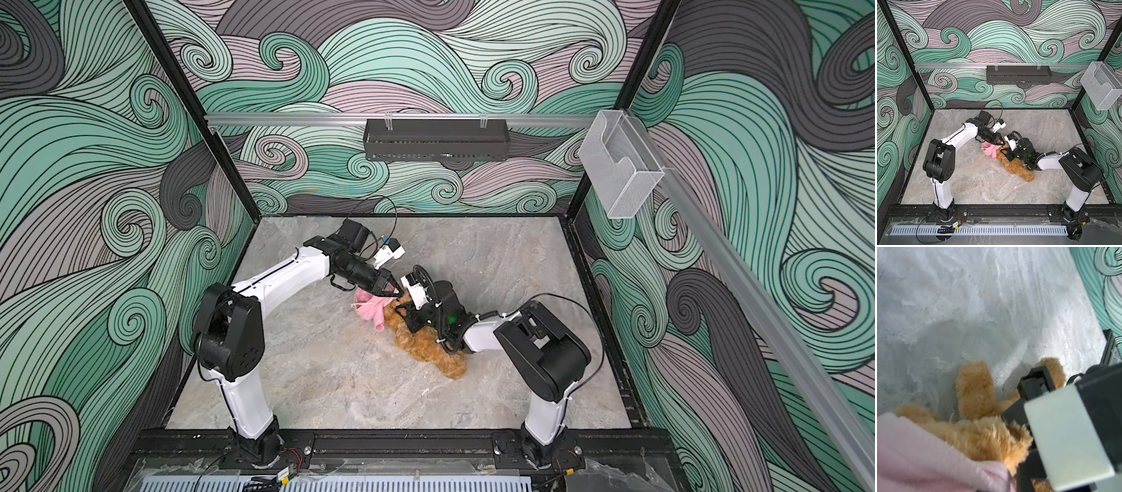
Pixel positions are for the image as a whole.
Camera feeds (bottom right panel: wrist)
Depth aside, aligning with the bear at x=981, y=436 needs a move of 0.6 inches to the left and 0.5 inches up.
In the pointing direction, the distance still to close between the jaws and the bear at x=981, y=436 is 0.5 inches.
